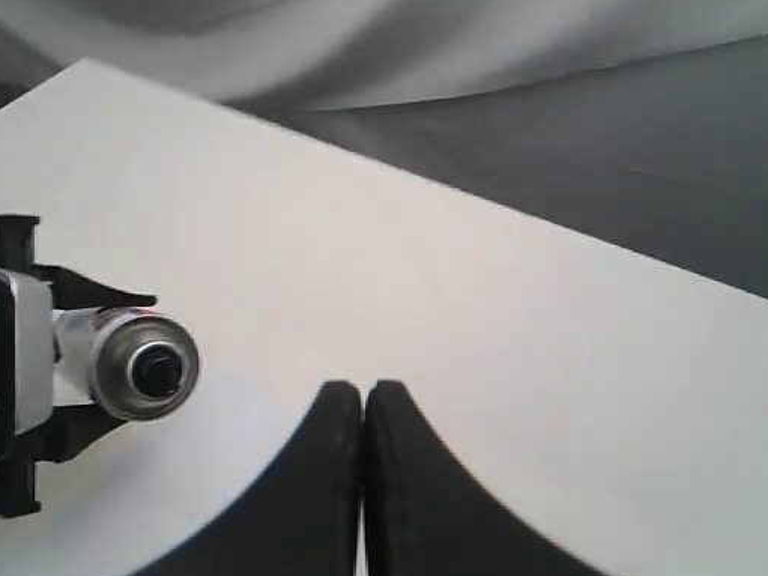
Query: 20 centimetres forward along the gripper axis — would that still leave it short of the can @ (131, 357)? Answer in JSON.
Result: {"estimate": true}
Query: What's the left-right separation from the fingertips to the can @ (131, 357)? Report lengths in cm. Answer in JSON. Positive means left.
Result: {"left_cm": 11.6}
